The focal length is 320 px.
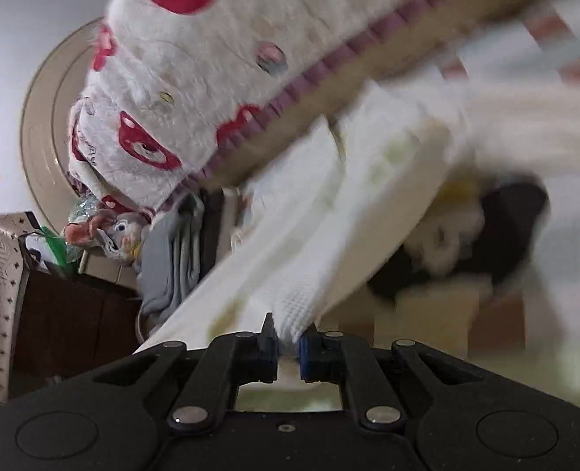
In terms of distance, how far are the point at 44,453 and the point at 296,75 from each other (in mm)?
683

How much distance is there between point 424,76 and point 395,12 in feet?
0.411

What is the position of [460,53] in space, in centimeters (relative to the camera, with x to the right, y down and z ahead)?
(28.7, -30.8, 43.5)

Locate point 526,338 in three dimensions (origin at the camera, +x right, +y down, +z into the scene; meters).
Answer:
(0.230, 0.098, 0.246)

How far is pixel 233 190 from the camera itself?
0.936 m

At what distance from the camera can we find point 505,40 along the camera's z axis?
36.2cm

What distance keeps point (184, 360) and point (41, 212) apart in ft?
5.498

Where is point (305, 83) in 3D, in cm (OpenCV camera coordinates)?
(3.2, -31.2, 62.5)

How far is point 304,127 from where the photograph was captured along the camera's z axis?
74.8 centimetres

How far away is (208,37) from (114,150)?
587mm

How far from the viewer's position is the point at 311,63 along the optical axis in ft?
1.894

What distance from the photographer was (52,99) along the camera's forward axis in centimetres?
131.1

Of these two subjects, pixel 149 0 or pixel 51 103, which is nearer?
pixel 149 0

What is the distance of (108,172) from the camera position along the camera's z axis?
1042 millimetres

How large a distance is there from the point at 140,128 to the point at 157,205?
1.141ft

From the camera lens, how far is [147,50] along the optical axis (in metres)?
0.583

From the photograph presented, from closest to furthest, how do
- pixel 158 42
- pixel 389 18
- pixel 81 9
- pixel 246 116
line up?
pixel 389 18
pixel 158 42
pixel 246 116
pixel 81 9

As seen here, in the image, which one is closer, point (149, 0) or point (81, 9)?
point (149, 0)

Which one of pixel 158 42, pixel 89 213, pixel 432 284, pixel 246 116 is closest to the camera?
pixel 432 284

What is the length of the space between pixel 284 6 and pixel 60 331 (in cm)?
104.7

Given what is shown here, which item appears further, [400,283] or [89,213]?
[89,213]

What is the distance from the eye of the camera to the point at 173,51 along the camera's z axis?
1.898 feet

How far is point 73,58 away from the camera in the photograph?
1.366 m
